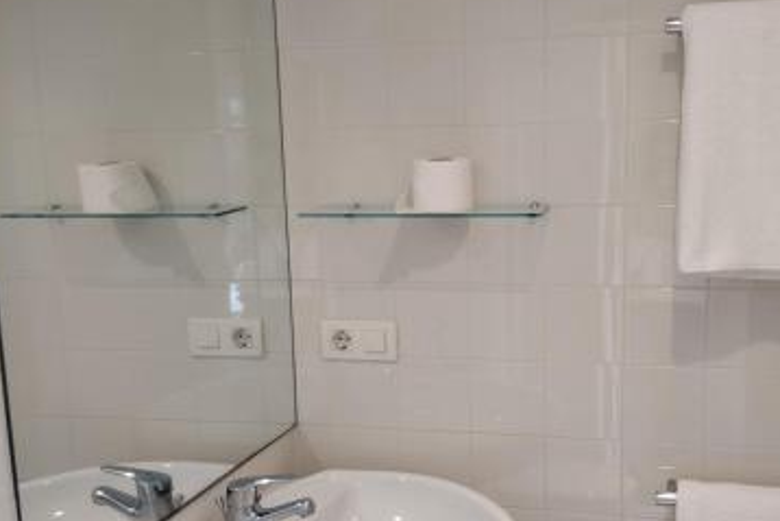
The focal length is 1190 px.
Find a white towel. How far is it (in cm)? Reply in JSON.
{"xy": [765, 136], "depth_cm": 198.1}
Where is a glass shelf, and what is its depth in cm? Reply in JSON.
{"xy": [425, 214], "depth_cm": 213.1}
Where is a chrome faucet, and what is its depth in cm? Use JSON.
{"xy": [253, 511], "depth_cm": 201.0}
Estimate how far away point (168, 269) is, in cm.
207.0
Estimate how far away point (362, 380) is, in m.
2.340
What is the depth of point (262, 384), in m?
2.290
